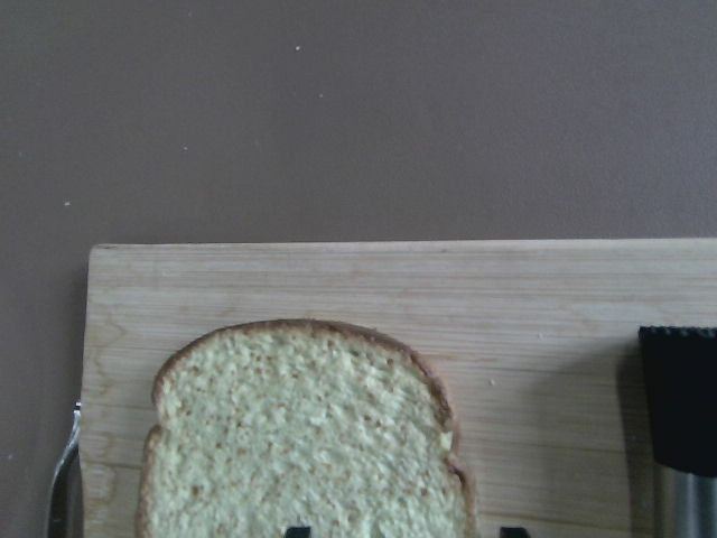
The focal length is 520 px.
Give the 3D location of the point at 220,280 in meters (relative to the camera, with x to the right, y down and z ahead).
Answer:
(-0.052, 0.005, 0.193)

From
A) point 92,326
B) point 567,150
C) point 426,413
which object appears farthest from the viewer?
point 92,326

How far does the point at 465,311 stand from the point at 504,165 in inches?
2.29

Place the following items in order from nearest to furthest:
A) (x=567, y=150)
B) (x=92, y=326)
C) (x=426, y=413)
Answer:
(x=426, y=413)
(x=567, y=150)
(x=92, y=326)

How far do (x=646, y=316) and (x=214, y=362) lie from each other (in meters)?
0.136

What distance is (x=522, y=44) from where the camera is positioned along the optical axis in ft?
0.629

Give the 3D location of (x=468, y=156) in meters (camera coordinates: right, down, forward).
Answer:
(0.041, -0.041, 0.193)

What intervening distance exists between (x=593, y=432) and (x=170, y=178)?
0.619ft

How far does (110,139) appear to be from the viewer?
9.23 inches

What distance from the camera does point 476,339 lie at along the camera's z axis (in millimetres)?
167

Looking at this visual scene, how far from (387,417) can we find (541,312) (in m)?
0.059

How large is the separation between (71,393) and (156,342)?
0.209 ft

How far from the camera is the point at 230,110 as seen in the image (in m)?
0.220

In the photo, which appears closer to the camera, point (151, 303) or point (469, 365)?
point (469, 365)

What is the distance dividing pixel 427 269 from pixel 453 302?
0.014 meters

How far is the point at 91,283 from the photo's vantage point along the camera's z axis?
208 mm

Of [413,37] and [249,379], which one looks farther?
[413,37]

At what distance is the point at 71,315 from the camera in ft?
0.759

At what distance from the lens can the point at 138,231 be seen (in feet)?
0.743

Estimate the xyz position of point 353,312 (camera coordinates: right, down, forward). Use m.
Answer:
(-0.002, 0.016, 0.179)

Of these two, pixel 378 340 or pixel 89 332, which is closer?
pixel 378 340

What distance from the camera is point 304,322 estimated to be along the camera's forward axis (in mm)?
165

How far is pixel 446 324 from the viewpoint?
170 mm
